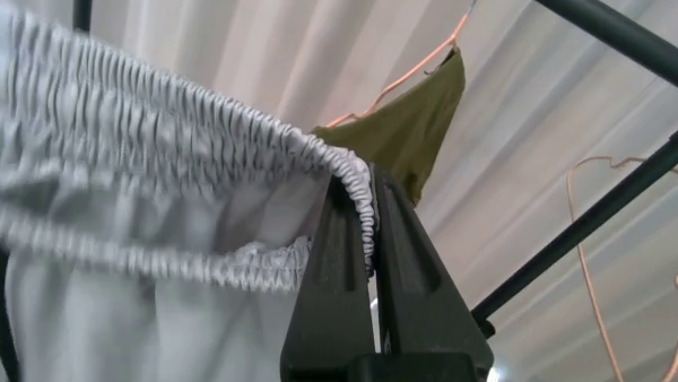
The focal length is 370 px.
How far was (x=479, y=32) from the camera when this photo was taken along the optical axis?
0.94 metres

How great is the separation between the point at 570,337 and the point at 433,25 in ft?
3.72

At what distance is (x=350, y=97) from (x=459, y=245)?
0.61 m

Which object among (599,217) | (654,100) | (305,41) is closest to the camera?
(599,217)

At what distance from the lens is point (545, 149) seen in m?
1.04

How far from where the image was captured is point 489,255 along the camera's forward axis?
48.69 inches

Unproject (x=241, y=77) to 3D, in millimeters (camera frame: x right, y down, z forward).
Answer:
(-333, -386, 1224)

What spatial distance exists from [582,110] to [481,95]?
25.5 cm

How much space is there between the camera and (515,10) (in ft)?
2.90

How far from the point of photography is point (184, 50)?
1200 millimetres

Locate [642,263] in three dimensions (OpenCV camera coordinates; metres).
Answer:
(0.895, 0.216, 1.091)

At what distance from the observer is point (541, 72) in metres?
0.94

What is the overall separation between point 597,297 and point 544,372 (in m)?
0.41

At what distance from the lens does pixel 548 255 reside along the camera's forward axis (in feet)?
1.54

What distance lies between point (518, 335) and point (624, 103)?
857 millimetres

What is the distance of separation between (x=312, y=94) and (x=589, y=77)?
2.480 feet

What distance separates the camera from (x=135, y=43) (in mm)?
1286

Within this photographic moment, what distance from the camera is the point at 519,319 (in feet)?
4.30

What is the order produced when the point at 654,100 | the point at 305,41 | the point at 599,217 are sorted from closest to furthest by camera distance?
the point at 599,217 < the point at 654,100 < the point at 305,41

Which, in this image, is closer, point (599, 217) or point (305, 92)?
point (599, 217)

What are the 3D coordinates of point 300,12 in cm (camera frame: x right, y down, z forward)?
(-11.8, -52.9, 107.4)

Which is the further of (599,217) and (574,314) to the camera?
(574,314)

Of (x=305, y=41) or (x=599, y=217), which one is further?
(x=305, y=41)
